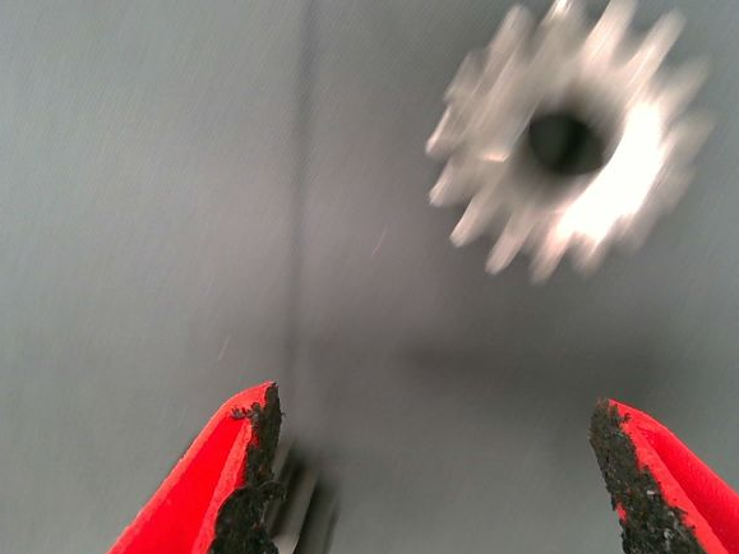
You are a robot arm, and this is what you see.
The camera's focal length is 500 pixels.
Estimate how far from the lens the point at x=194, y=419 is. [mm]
145 millimetres.
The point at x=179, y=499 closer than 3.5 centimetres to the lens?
Nope.
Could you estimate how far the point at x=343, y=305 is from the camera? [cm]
12.6 centimetres.
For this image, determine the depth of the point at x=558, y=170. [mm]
86 millimetres.
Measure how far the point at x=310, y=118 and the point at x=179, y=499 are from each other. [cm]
7.9 centimetres.
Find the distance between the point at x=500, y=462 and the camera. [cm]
13.6 centimetres.
